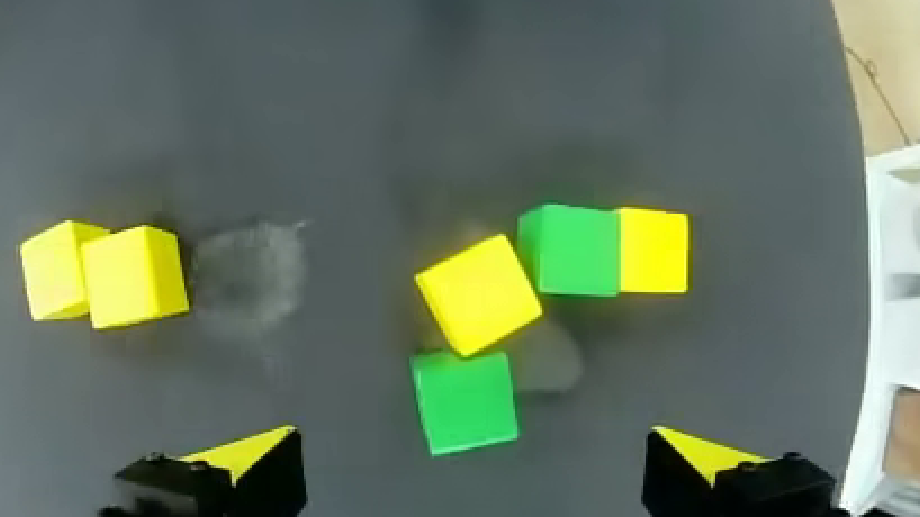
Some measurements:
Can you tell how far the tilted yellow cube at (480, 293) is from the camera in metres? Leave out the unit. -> 0.147
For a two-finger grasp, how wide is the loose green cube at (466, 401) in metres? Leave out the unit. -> 0.030
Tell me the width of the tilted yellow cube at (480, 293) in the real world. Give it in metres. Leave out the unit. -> 0.032
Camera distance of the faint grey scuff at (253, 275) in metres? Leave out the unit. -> 0.159
